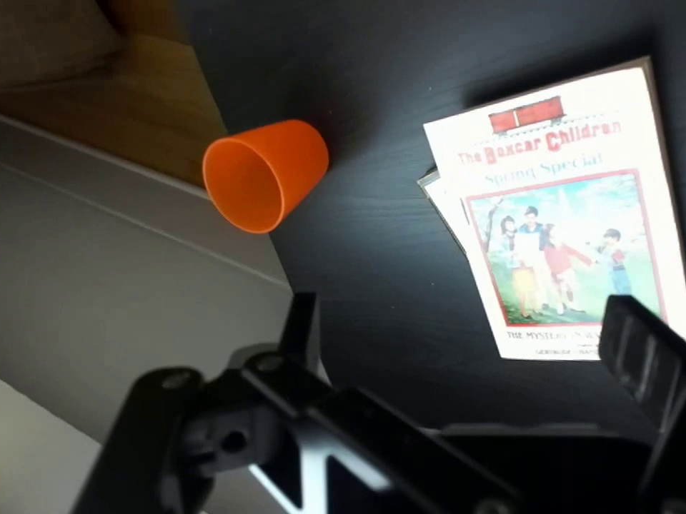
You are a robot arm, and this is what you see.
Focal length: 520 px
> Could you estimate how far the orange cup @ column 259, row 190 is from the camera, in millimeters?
443 millimeters
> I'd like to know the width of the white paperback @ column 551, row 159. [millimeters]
134 millimeters
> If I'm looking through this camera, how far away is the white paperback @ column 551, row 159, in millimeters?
329 millimeters
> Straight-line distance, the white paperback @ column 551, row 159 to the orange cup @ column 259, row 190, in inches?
9.2 inches
